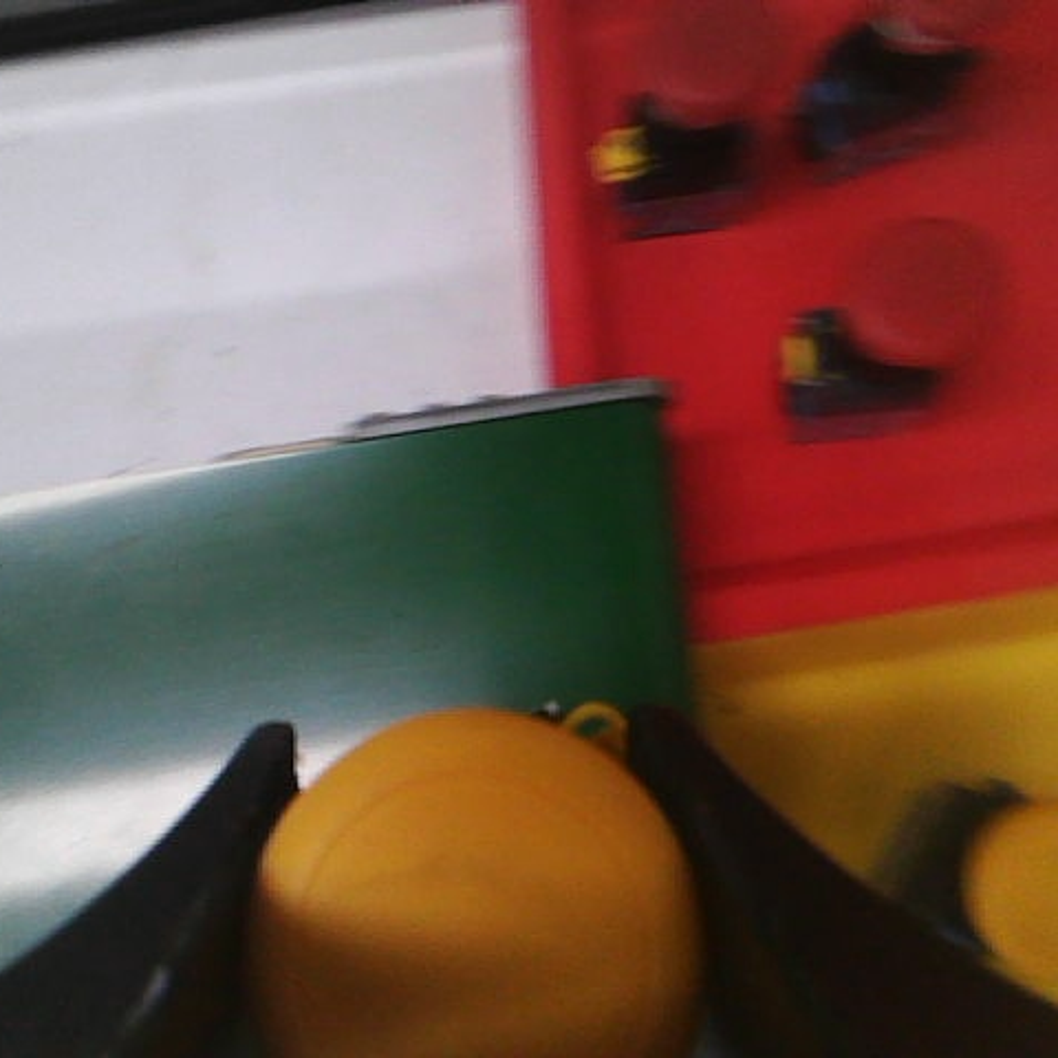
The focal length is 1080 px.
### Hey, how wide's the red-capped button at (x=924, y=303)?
3.5 centimeters

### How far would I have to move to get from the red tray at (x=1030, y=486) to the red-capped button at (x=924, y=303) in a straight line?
9.3 centimeters

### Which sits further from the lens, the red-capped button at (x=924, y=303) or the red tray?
the red tray

